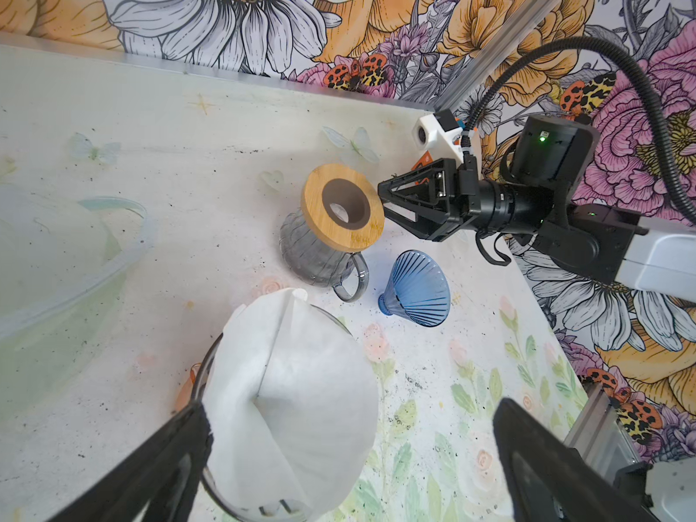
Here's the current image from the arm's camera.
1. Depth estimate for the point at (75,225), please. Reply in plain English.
I'd say 0.288 m.
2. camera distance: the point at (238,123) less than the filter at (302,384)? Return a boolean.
False
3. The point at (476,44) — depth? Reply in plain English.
Close to 0.656 m.
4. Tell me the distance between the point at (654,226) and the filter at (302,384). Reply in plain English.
Close to 0.346 m.
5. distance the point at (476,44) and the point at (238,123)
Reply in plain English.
I'd say 0.583 m.
